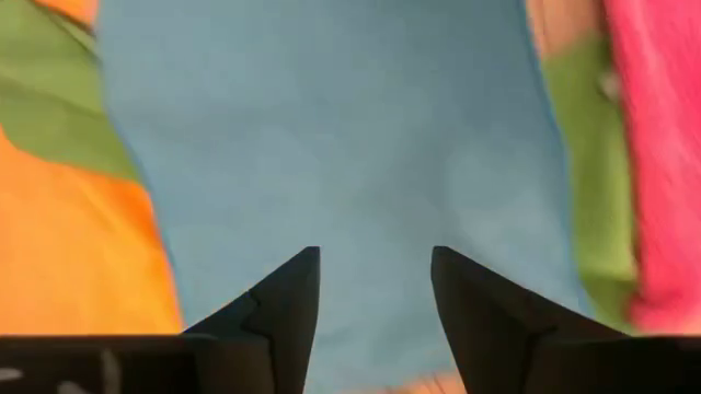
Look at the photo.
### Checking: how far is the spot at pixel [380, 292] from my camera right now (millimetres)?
The depth is 270 mm.

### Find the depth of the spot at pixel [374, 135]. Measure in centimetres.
The spot at pixel [374, 135] sits about 24.4 cm away.

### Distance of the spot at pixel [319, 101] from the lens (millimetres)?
243 mm.

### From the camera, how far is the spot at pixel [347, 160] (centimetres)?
I'd estimate 24.9 cm.

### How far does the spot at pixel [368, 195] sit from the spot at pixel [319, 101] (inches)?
Looks like 2.9 in.

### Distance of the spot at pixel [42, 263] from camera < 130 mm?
No

